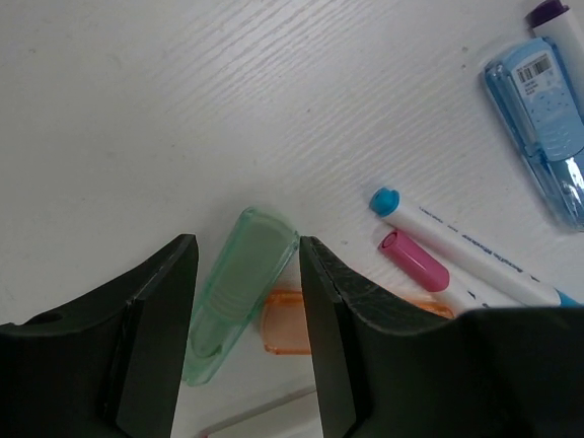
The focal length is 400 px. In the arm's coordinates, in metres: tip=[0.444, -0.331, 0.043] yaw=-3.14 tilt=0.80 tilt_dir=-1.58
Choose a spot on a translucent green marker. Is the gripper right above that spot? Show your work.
Translucent green marker: at (240, 291)
Spot straight below the gripper: (247, 235)
Error right in the image ≈ -0.004 m
Error up in the image ≈ -0.024 m
Image right, in the arm's axes = (cos(yaw), sin(yaw)) = (cos(-3.14), sin(-3.14)) = (-1.000, -0.002)
Image up, in the arm's axes = (-sin(yaw), cos(yaw)) = (0.002, -1.000)
Move = error right × image right + error up × image up = -0.004 × (-1.000, -0.002) + (-0.024) × (0.002, -1.000) = (0.004, 0.024) m
Goal = tip + move = (0.444, -0.331) + (0.004, 0.024) = (0.448, -0.307) m
Distance to move = √(0.004² + 0.024²) = 0.024 m
Lined up (within 0.02 m)? 0.024 ≥ 0.02, so no
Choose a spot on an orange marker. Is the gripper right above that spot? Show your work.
Orange marker: at (285, 321)
Spot straight below the gripper: (247, 235)
Error right in the image ≈ 0.015 m
Error up in the image ≈ -0.037 m
Image right, in the arm's axes = (cos(yaw), sin(yaw)) = (cos(-3.14), sin(-3.14)) = (-1.000, -0.002)
Image up, in the arm's axes = (-sin(yaw), cos(yaw)) = (0.002, -1.000)
Move = error right × image right + error up × image up = 0.015 × (-1.000, -0.002) + (-0.037) × (0.002, -1.000) = (-0.015, 0.037) m
Goal = tip + move = (0.444, -0.331) + (-0.015, 0.037) = (0.429, -0.294) m
Distance to move = √((-0.015)² + 0.037²) = 0.040 m
Lined up (within 0.02 m)? 0.040 ≥ 0.02, so no
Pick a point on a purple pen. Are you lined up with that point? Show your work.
Purple pen: at (549, 14)
Spot straight below the gripper: (247, 235)
Error right in the image ≈ 0.120 m
Error up in the image ≈ 0.089 m
Image right, in the arm's axes = (cos(yaw), sin(yaw)) = (cos(-3.14), sin(-3.14)) = (-1.000, -0.002)
Image up, in the arm's axes = (-sin(yaw), cos(yaw)) = (0.002, -1.000)
Move = error right × image right + error up × image up = 0.120 × (-1.000, -0.002) + 0.089 × (0.002, -1.000) = (-0.120, -0.089) m
Goal = tip + move = (0.444, -0.331) + (-0.120, -0.089) = (0.324, -0.420) m
Distance to move = √((-0.120)² + (-0.089)²) = 0.149 m
Lined up (within 0.02 m)? 0.149 ≥ 0.02, so no
